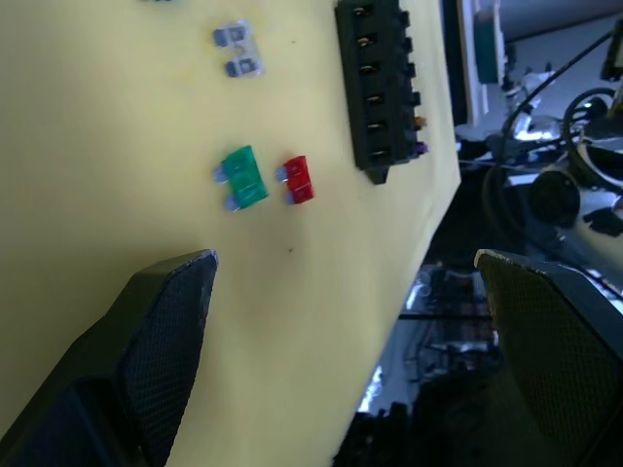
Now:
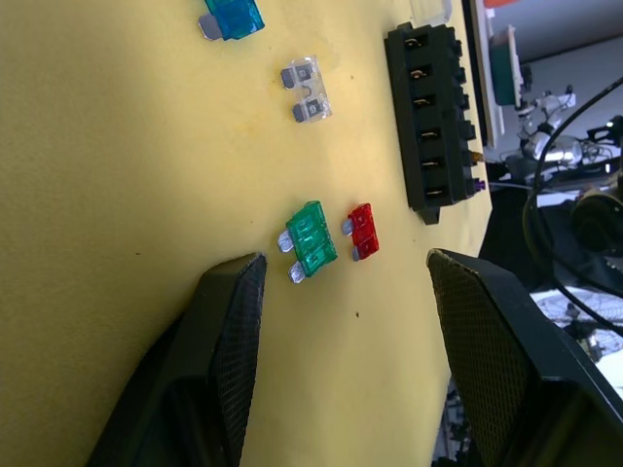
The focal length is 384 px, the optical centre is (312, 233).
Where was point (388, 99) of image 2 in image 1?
[336, 65]
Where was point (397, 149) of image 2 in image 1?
[344, 112]
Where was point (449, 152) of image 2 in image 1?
[391, 115]
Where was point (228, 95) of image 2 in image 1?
[160, 49]
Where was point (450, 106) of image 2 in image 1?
[393, 73]
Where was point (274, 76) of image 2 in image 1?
[207, 35]
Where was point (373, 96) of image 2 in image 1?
[317, 61]
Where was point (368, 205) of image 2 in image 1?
[303, 157]
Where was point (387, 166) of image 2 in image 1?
[331, 126]
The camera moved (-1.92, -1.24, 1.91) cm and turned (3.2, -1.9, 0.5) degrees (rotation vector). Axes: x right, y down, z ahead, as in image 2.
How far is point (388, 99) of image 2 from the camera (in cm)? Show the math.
Match in image 1: (336, 65)
Lens distortion: small
Without the rotation = (336, 65) rotated by (-3.2, 1.9, -0.5) degrees = (347, 89)
Shift in x = 347 - 388 = -41 px
Pixels from centre = 347 - 312 = 35 px
Depth = (focal length · move right - pixels from centre · move ahead) / shift = (384 · (-1.92) - 35 · 1.91) / (-41) = (-737.28 - 66.85) / (-41) = -804.13 / (-41) = 19.6 cm
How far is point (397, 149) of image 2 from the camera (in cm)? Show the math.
Match in image 1: (344, 112)
Lens distortion: small
Without the rotation = (344, 112) rotated by (-3.2, 1.9, -0.5) degrees = (355, 135)
Shift in x = 355 - 397 = -42 px
Pixels from centre = 355 - 312 = 43 px
Depth = (focal length · move right - pixels from centre · move ahead) / shift = (384 · (-1.92) - 43 · 1.91) / (-42) = (-737.28 - 82.13) / (-42) = -819.41 / (-42) = 19.5 cm
